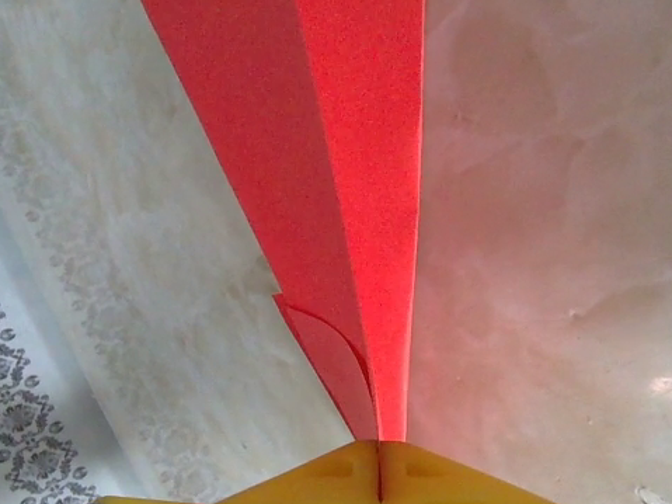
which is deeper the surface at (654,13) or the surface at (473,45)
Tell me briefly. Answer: the surface at (473,45)
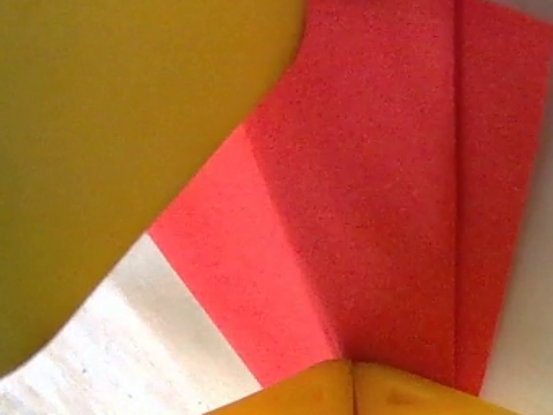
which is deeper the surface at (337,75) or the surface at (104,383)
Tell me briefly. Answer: the surface at (104,383)
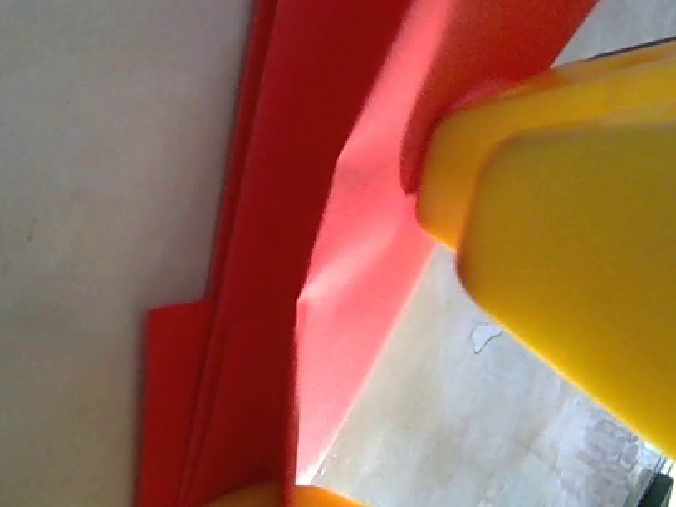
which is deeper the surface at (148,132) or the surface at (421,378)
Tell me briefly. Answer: the surface at (421,378)
